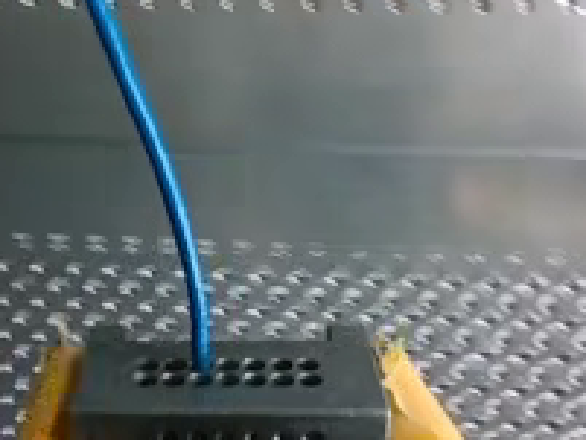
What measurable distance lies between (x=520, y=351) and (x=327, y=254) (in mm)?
115

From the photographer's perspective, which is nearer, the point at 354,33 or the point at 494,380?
the point at 354,33

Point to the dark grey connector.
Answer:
[228,415]

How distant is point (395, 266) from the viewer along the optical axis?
46.4cm

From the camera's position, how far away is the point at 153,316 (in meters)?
0.47

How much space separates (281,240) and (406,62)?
109 mm

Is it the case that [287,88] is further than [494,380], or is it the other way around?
[494,380]

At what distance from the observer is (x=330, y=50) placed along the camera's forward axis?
1.433ft

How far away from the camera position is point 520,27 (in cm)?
43.4

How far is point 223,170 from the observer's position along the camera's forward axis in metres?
0.45

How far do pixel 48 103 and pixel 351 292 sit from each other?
18.7 cm

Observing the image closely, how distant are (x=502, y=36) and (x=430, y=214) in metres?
0.09

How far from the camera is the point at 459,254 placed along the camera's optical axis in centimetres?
46.3

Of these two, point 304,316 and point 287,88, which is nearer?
point 287,88

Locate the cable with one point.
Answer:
[155,155]

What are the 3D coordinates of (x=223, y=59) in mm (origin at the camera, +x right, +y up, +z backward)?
(-35, 80, -438)

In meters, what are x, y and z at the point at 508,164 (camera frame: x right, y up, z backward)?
(0.107, 0.027, -0.451)

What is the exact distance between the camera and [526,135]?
44.7cm

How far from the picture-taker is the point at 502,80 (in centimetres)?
44.0
